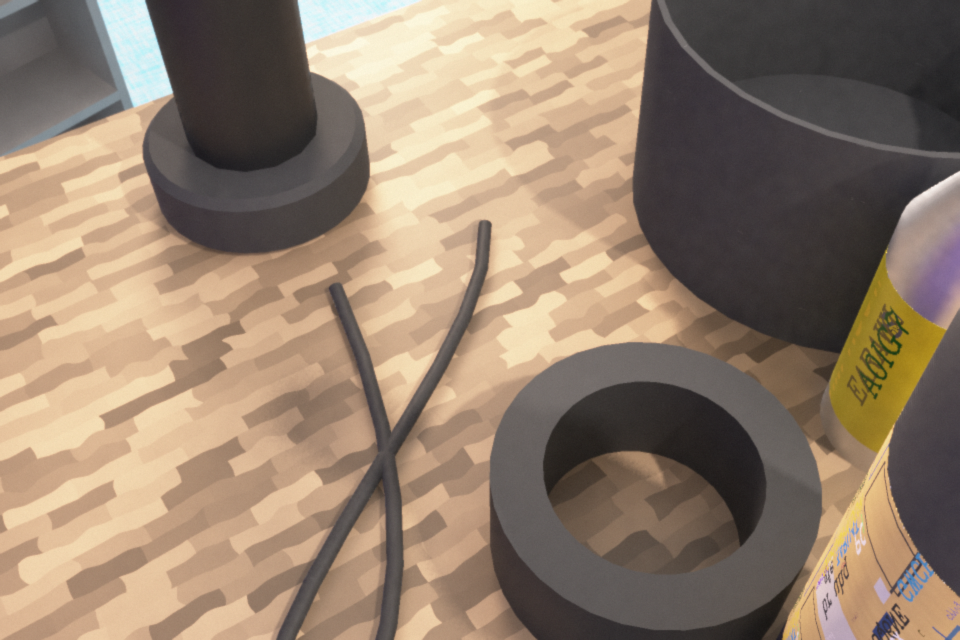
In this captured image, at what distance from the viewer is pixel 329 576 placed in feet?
1.234

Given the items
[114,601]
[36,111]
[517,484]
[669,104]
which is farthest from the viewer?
[36,111]

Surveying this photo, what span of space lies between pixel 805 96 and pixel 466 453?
284 millimetres

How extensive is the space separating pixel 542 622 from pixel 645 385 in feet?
0.304

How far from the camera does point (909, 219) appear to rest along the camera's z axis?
0.336 meters

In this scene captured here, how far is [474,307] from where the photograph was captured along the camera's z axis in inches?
17.81

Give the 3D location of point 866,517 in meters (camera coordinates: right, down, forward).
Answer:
(0.092, 0.047, 0.242)

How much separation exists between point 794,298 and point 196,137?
27.2 cm

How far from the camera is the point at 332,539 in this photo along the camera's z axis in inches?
14.90

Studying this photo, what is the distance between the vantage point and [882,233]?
38.0 cm

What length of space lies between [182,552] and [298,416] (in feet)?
0.235

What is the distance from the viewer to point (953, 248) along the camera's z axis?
31.8 cm

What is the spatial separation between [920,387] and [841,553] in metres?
0.062

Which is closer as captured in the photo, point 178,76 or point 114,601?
point 114,601

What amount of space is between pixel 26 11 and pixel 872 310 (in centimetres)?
154.5

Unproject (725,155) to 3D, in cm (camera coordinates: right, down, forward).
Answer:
(9.5, -6.4, 39.4)

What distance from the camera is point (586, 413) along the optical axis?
0.378m

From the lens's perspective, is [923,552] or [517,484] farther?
[517,484]

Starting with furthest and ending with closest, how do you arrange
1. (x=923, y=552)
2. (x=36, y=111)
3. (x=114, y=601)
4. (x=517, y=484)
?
(x=36, y=111) > (x=114, y=601) > (x=517, y=484) > (x=923, y=552)

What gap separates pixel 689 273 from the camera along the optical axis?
456 millimetres

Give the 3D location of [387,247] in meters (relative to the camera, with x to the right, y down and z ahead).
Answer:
(-0.044, -0.034, 0.482)

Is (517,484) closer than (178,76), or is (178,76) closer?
(517,484)

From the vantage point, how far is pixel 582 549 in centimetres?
33.0
